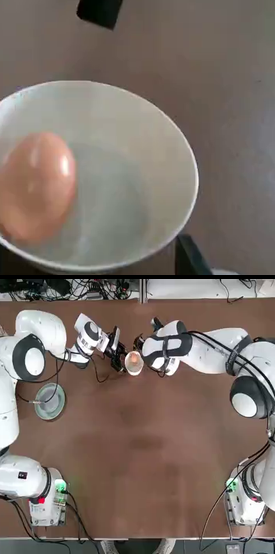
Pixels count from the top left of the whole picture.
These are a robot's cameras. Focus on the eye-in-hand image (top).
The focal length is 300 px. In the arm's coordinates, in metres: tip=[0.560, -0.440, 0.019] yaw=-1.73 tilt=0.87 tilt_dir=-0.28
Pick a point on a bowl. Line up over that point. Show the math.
Bowl: at (161, 144)
Spot straight below the gripper: (86, 249)
Offset right in the picture ≈ 0.040 m
Offset up in the picture ≈ 0.054 m
Picture right, in the arm's axes = (cos(yaw), sin(yaw)) = (cos(-1.73), sin(-1.73)) = (-0.159, -0.987)
Picture up, in the arm's axes = (-sin(yaw), cos(yaw)) = (0.987, -0.159)
Move = offset right × picture right + offset up × picture up = 0.040 × (-0.159, -0.987) + 0.054 × (0.987, -0.159) = (0.047, -0.048) m
New position = tip + move = (0.560, -0.440) + (0.047, -0.048) = (0.607, -0.488) m
Distance to move = √(0.047² + (-0.048)²) = 0.067 m
Lined up already (within 0.02 m)? 0.067 ≥ 0.02, so no
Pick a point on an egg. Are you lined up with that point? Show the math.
Egg: at (35, 185)
Spot straight below the gripper: (86, 249)
Offset right in the picture ≈ -0.029 m
Offset up in the picture ≈ 0.015 m
Picture right, in the arm's axes = (cos(yaw), sin(yaw)) = (cos(-1.73), sin(-1.73)) = (-0.159, -0.987)
Picture up, in the arm's axes = (-sin(yaw), cos(yaw)) = (0.987, -0.159)
Move = offset right × picture right + offset up × picture up = -0.029 × (-0.159, -0.987) + 0.015 × (0.987, -0.159) = (0.019, 0.026) m
New position = tip + move = (0.560, -0.440) + (0.019, 0.026) = (0.579, -0.414) m
Distance to move = √(0.019² + 0.026²) = 0.032 m
Lined up (within 0.02 m)? 0.032 ≥ 0.02, so no
